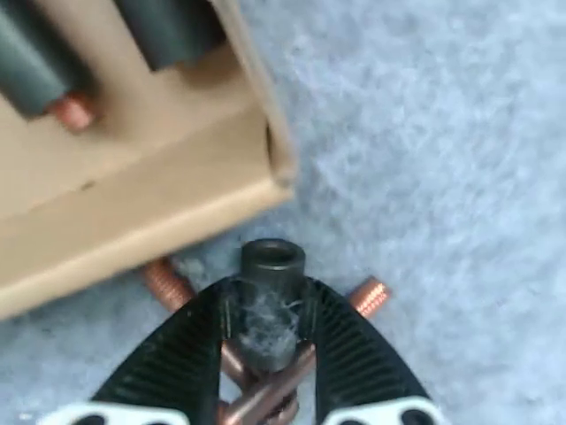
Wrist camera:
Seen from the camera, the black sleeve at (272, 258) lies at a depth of 10.6 cm.
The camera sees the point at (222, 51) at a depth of 9.3 cm.
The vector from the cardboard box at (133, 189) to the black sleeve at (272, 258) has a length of 4.1 cm.
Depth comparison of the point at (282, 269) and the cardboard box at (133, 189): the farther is the point at (282, 269).
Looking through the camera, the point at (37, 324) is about 12.8 cm away.
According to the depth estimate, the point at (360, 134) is 10.4 cm from the camera.
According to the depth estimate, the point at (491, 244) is 12.1 cm from the camera.
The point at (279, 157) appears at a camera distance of 5.7 cm.
